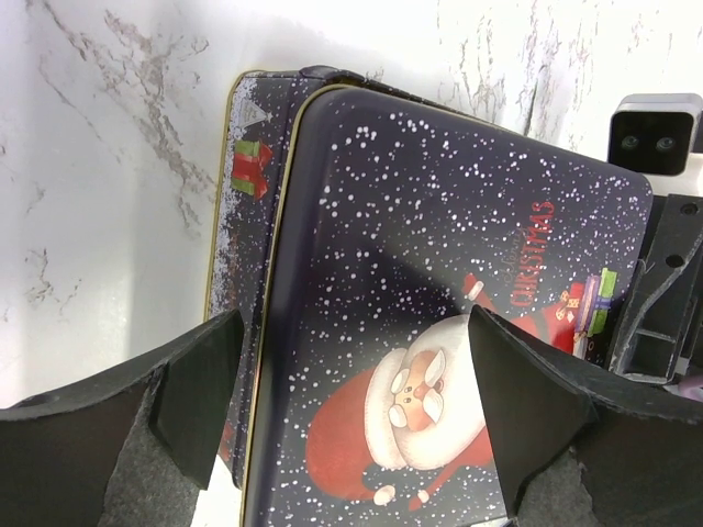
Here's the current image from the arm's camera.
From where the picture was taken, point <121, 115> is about 14.5 cm away.
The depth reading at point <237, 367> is 14.5 cm.
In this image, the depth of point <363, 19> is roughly 19.5 cm.
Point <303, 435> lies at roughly 14.0 cm from the camera.
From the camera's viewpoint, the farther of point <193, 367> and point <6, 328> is point <6, 328>.
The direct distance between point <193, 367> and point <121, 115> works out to 9.4 cm.
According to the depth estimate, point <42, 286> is 14.5 cm from the camera.
